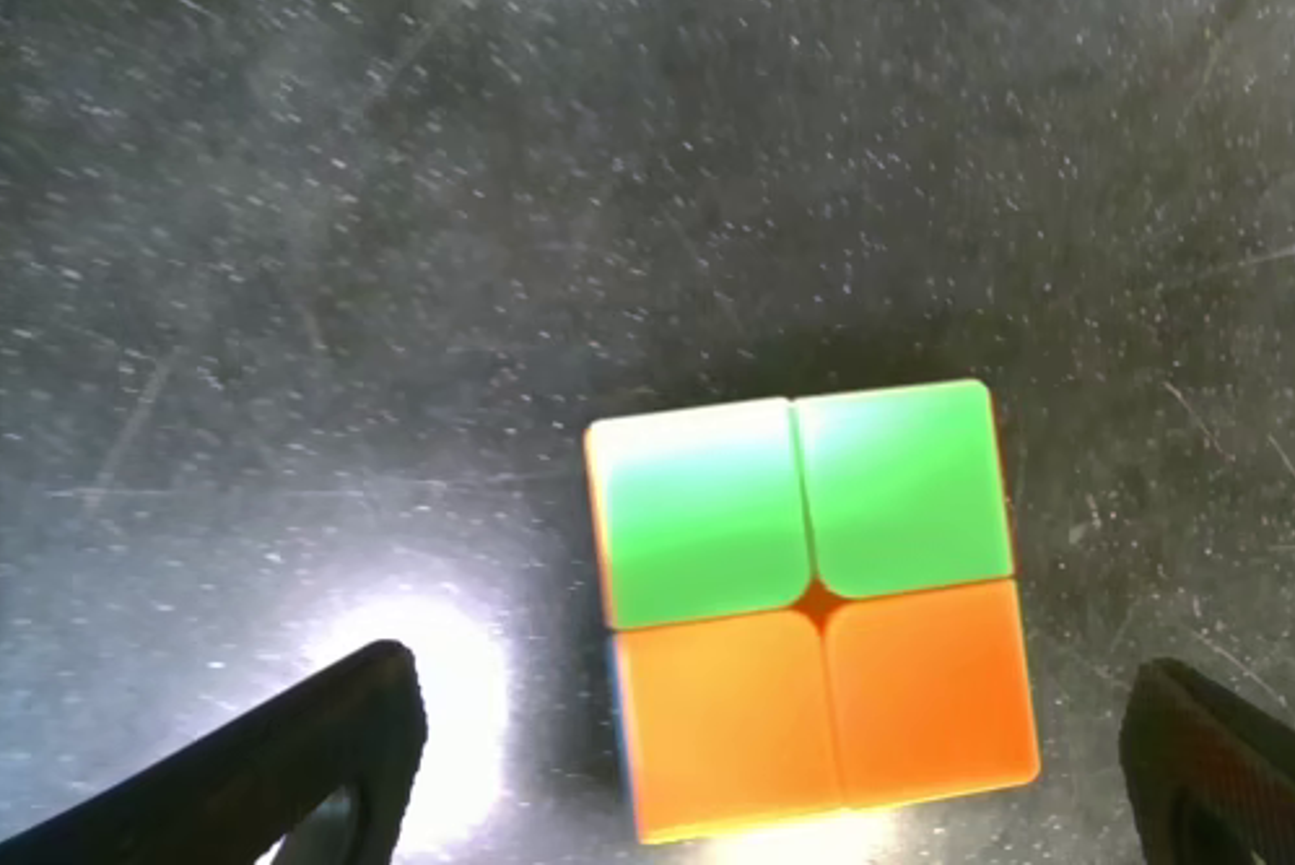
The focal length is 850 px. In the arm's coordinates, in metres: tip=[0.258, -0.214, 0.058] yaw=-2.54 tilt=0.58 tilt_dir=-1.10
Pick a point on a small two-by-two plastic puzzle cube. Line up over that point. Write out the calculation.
Small two-by-two plastic puzzle cube: at (810, 611)
Spot straight below the gripper: (775, 663)
Error right in the picture ~ 0.004 m
Error up in the picture ~ 0.006 m
Picture right, in the arm's axes = (cos(yaw), sin(yaw)) = (cos(-2.54), sin(-2.54)) = (-0.824, -0.566)
Picture up, in the arm's axes = (-sin(yaw), cos(yaw)) = (0.566, -0.824)
Move = error right * picture right + error up * picture up = 0.004 * (-0.824, -0.566) + 0.006 * (0.566, -0.824) = (0.000, -0.007) m
Target = tip + move = (0.258, -0.214) + (0.000, -0.007) = (0.258, -0.221) m
Distance to move = sqrt(0.000**2 + (-0.007)**2) = 0.007 m
Lined up before moving (within 0.02 m)? 0.007 < 0.02, so yes
